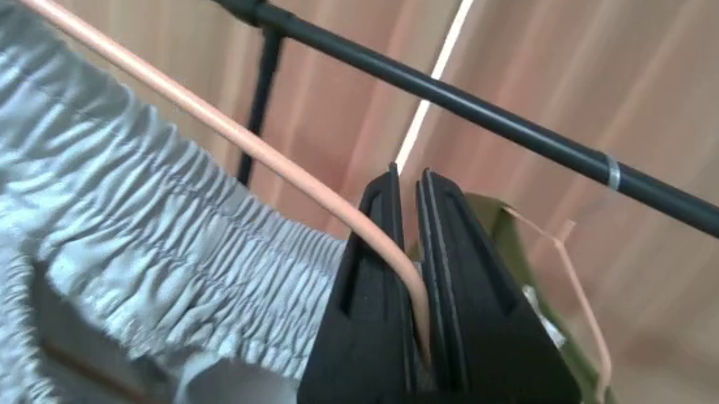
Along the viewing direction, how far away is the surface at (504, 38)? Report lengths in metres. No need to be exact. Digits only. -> 0.52
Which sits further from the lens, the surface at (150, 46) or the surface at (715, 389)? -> surface at (150, 46)
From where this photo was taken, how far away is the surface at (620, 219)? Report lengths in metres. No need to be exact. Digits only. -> 0.55
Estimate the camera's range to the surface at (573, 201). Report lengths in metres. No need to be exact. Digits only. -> 0.57
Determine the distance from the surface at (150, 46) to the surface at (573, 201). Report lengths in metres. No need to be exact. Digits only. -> 0.75
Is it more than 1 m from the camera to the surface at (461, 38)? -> No
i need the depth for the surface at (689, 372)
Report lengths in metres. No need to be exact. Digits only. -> 0.59
